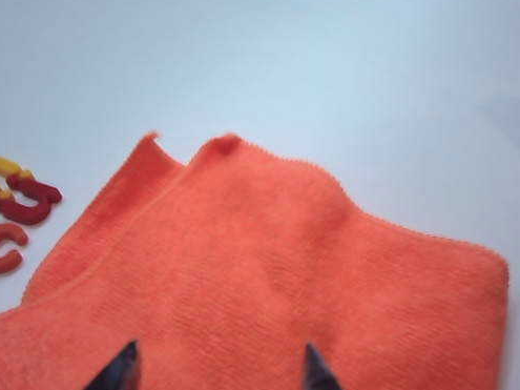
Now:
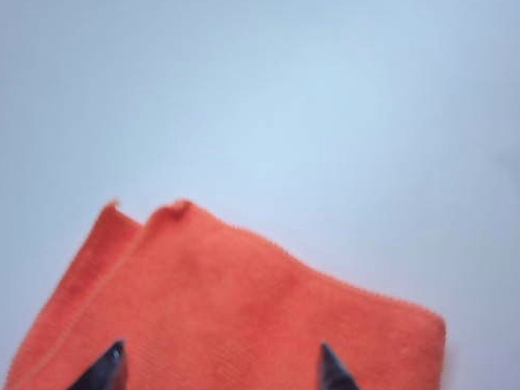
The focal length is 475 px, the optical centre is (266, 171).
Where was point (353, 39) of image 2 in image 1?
[321, 12]
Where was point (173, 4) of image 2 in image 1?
out of view
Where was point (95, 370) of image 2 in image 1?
on the gripper
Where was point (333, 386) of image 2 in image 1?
on the gripper
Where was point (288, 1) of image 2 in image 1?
out of view
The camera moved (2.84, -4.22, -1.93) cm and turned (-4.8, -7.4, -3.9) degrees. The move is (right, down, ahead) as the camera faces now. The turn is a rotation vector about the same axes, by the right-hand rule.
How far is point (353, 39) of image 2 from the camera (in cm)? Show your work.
Match in image 1: (321, 12)
Lens distortion: small
With the camera's turn undone = (321, 12) rotated by (4.8, 7.4, 3.9) degrees = (400, -32)
Parallax in y = -32 - 39 = -71 px
Pixels from centre = -32 - 171 = -203 px
Depth = (focal length * move down - pixels from centre * move ahead) / parallax = (475 * (-4.22) - (-203) * (-1.93)) / (-71) = (-2004.5 - 391.79) / (-71) = -2396.29 / (-71) = 33.8 cm
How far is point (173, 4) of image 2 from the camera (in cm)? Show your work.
Match in image 1: out of view, so can't triangulate
Depth by eye: about 36.6 cm
